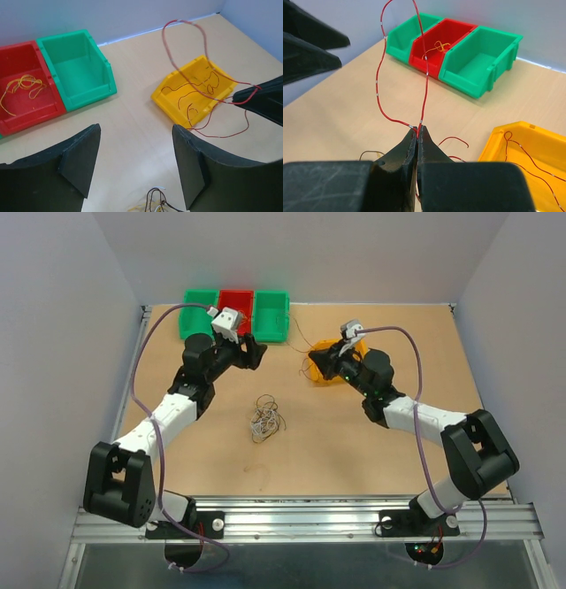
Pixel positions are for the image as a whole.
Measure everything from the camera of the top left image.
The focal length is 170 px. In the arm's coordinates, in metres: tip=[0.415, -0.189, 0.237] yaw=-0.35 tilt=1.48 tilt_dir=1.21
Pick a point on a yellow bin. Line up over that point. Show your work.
Yellow bin: pixel (194, 95)
Going straight down, the gripper lands at: (124, 181)
Gap right in the picture ≈ 0.180 m
Gap up in the picture ≈ 0.227 m
Picture right, in the arm's axes = (cos(yaw), sin(yaw)) = (cos(-0.35), sin(-0.35)) = (0.939, -0.343)
Picture up, in the arm's axes = (-sin(yaw), cos(yaw)) = (0.343, 0.939)
Move = gap right * picture right + gap up * picture up = 0.180 * (0.939, -0.343) + 0.227 * (0.343, 0.939) = (0.247, 0.151) m
Target = tip + move = (0.415, -0.189) + (0.247, 0.151) = (0.662, -0.038) m
Length of the move = sqrt(0.247^2 + 0.151^2) = 0.289 m
Already lined up (within 0.02 m)? 0.289 >= 0.02, so no
